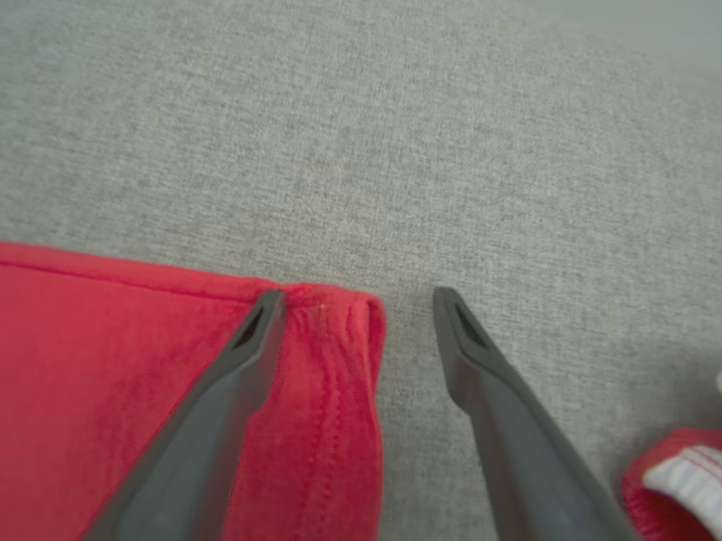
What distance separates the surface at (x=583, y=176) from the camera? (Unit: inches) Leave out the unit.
5.3
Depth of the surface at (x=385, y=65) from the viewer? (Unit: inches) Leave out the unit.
5.1
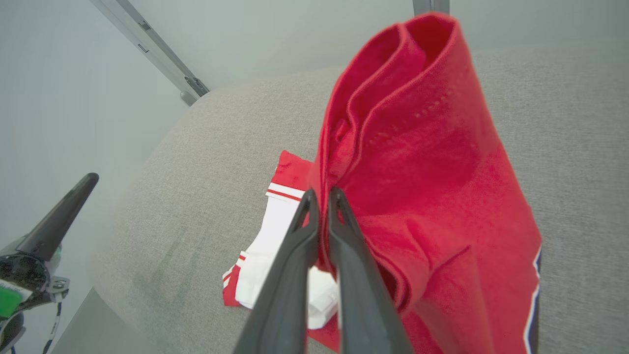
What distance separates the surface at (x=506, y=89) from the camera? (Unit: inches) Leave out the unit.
10.1
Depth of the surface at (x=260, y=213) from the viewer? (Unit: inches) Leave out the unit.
11.7
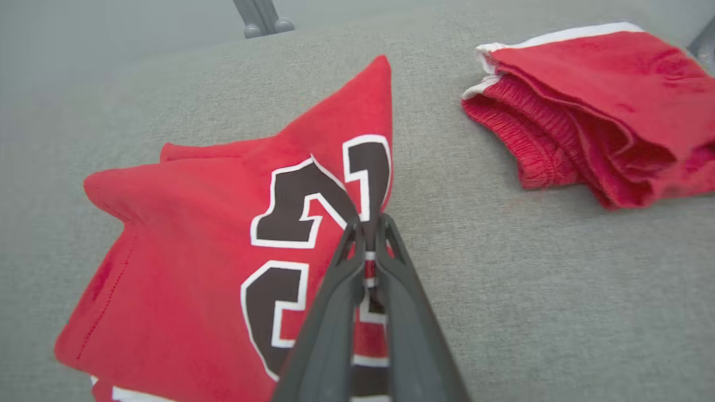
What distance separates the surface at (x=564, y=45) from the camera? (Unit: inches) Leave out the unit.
7.8
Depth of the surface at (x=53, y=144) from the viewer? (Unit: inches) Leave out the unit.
10.8
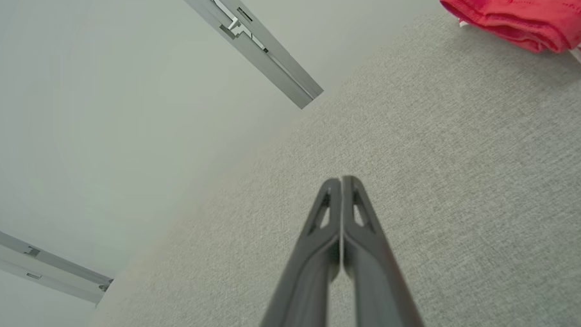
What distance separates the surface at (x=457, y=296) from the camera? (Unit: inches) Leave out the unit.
6.0
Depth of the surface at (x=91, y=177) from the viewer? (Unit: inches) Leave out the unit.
36.9
